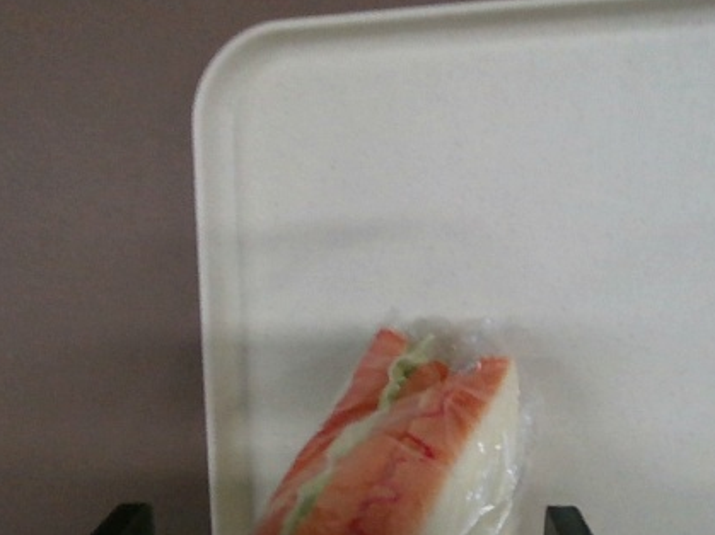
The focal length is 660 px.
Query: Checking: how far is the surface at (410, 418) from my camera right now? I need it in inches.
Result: 7.2 inches
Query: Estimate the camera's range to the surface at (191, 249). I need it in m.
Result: 0.258 metres
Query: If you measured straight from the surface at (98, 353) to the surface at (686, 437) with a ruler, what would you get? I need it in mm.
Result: 223 millimetres
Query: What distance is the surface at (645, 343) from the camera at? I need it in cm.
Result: 21.4 centimetres
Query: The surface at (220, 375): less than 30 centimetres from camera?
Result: yes
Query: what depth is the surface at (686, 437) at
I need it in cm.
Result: 21.1 centimetres
